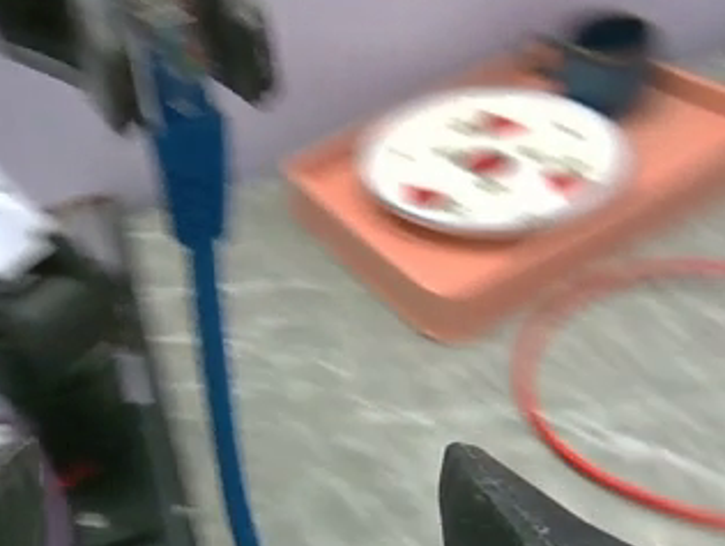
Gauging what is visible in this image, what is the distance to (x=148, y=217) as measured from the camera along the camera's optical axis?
794 mm

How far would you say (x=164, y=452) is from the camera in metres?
0.572

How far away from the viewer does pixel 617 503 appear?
520mm

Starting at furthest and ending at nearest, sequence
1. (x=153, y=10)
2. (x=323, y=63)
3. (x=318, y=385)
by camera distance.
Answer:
1. (x=323, y=63)
2. (x=318, y=385)
3. (x=153, y=10)

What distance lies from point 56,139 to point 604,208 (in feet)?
1.489

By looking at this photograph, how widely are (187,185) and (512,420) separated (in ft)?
1.497

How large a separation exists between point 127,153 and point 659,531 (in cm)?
54.0

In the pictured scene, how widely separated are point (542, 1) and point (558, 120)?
0.139 metres

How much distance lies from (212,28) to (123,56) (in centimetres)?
1.3

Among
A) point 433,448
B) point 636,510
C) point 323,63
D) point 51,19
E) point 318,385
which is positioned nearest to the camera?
point 51,19

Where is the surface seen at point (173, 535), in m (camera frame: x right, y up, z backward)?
(-0.112, -0.156, -0.522)

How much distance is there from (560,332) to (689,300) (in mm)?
93

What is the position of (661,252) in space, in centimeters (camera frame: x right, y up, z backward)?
(21.6, 1.4, -68.8)

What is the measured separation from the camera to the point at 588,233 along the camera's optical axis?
0.662 metres

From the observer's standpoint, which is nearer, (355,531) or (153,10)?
(153,10)

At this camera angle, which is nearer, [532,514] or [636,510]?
[532,514]

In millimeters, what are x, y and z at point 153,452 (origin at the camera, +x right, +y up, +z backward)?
(-136, -116, -570)

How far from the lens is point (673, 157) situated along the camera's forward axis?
755mm

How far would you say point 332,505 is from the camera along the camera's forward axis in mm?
535

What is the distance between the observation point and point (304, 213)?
29.56 inches

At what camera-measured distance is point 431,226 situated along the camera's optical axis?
0.696 metres

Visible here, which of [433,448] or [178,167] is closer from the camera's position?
[178,167]

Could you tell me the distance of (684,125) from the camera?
78.9 cm
